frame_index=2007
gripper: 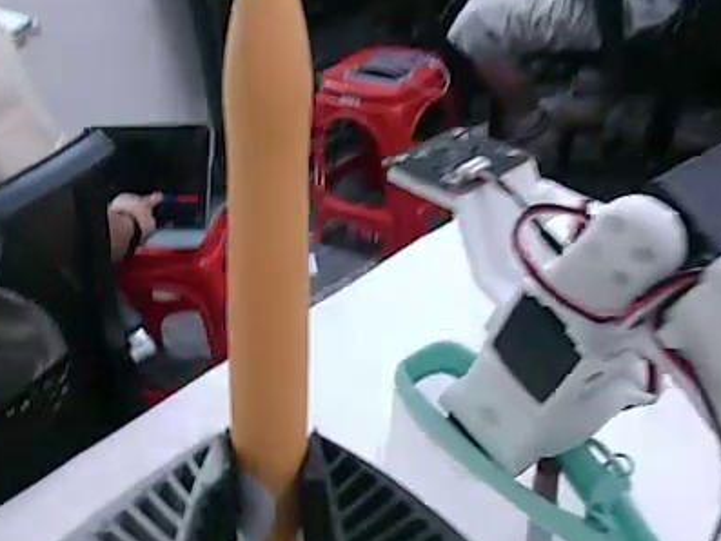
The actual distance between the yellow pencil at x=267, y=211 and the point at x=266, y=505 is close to 0.04 meters.
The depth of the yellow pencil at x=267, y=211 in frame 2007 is 0.11 meters.
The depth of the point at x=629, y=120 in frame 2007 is 2.11 meters.
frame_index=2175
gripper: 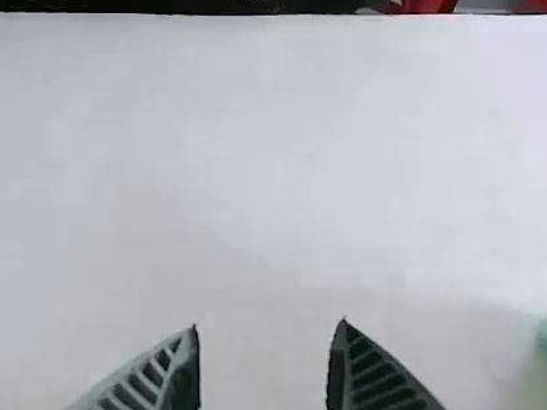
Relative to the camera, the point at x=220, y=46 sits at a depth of 0.37 meters.
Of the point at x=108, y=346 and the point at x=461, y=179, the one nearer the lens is the point at x=108, y=346.
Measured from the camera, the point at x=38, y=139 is 0.31 meters away.
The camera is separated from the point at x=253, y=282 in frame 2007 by 0.11 meters.
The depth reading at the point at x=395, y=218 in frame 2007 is 2.08 meters.
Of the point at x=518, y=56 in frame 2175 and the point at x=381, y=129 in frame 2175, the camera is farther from the point at x=518, y=56 in frame 2175.
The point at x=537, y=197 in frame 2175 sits 0.34 meters from the camera.
